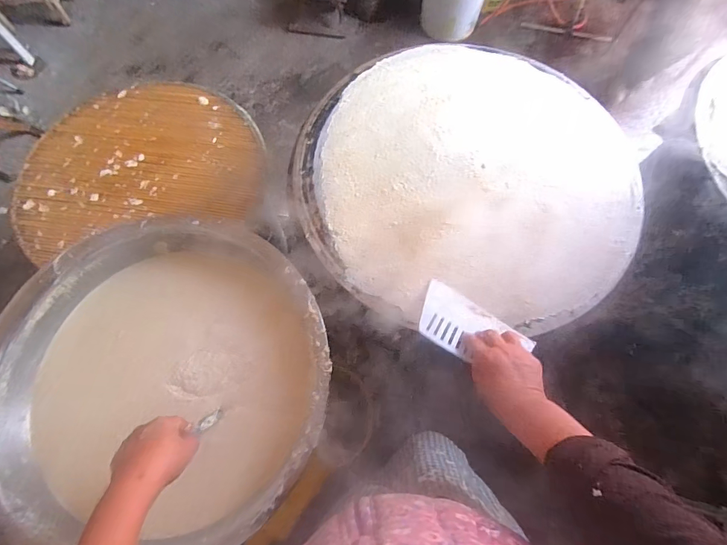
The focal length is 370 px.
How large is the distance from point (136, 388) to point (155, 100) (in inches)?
29.48

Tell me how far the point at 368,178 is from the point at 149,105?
70.6cm

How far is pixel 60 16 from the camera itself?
1.764m

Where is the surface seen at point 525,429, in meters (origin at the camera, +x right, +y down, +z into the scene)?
(0.181, 0.175, 0.406)

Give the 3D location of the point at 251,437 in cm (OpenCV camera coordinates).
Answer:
(-19.2, 28.6, 63.0)

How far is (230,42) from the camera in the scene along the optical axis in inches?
72.19

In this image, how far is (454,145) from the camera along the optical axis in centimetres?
67.8

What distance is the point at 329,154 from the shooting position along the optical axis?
2.265ft

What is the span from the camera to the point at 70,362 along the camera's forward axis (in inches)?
26.28

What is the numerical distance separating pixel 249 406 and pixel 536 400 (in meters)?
0.469

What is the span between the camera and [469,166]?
66.3cm

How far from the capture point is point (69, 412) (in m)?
0.637

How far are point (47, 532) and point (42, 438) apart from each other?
0.154 metres

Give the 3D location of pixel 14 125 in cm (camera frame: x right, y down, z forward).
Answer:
(-142.7, -60.1, 149.2)

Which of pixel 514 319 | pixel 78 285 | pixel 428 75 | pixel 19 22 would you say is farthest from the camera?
pixel 19 22

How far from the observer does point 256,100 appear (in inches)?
66.40

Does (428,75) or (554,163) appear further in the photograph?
(428,75)

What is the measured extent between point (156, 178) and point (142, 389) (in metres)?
0.512

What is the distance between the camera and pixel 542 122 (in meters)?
0.712

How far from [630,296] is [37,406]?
4.586ft

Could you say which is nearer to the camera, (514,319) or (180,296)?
(514,319)

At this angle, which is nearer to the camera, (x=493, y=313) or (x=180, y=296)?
(x=493, y=313)

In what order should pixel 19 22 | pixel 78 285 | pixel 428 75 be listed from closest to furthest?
1. pixel 78 285
2. pixel 428 75
3. pixel 19 22
